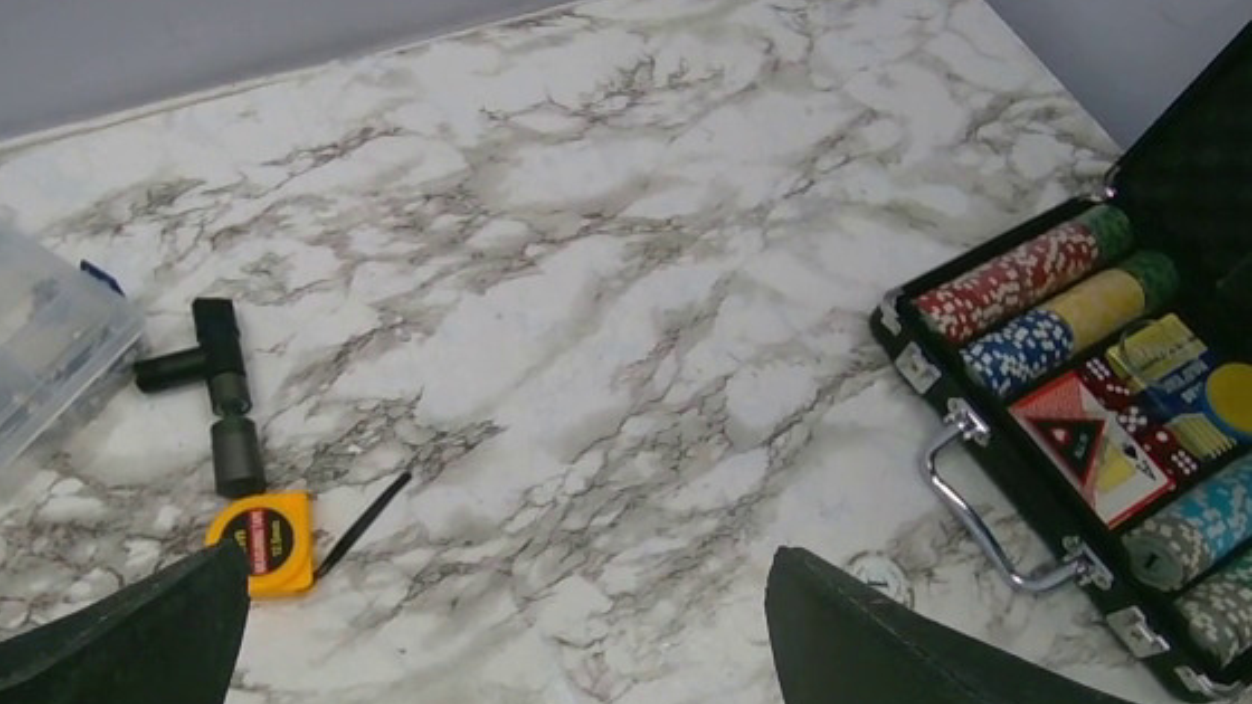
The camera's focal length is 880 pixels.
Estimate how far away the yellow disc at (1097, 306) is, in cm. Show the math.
Real span ≈ 3.6 cm
Opposite edges: (1084, 282), (1111, 331)
Span in pixels = √((1111 − 1084)² + (331 − 282)²) = 56 px
Distance = focal length × real span ÷ span in pixels = 880 × 3.6 ÷ 56 = 56.6 cm
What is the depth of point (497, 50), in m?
0.676
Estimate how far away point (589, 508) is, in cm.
52.1
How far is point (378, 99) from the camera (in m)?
0.644
